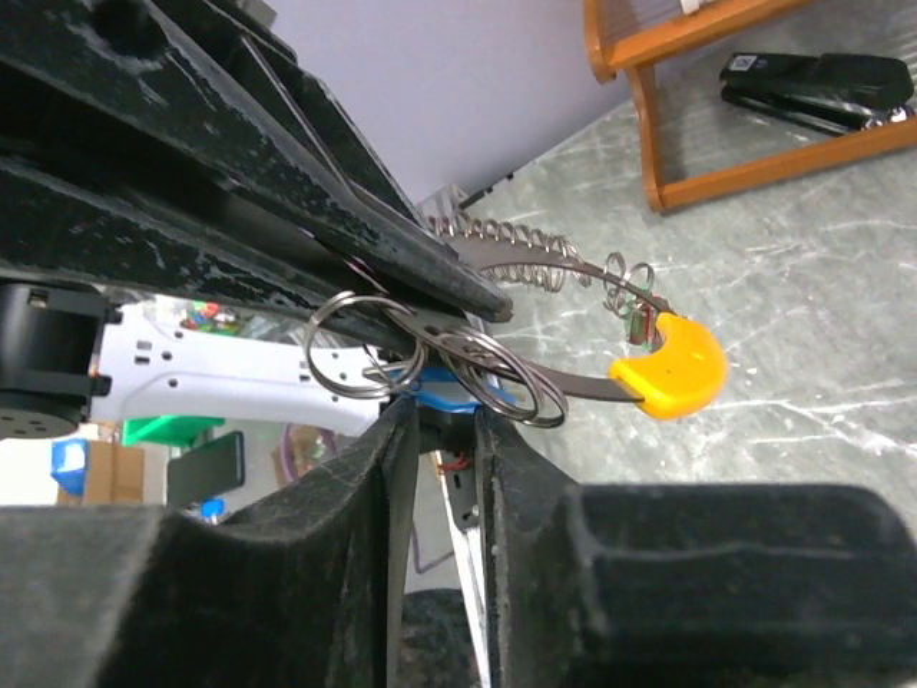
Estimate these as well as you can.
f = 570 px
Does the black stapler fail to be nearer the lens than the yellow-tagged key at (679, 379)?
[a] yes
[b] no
a

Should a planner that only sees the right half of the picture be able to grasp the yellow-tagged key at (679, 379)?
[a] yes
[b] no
a

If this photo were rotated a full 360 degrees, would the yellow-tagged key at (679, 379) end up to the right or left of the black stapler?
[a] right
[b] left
b

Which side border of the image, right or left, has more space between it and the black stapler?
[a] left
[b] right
a

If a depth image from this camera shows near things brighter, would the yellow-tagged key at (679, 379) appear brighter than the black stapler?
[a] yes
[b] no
a

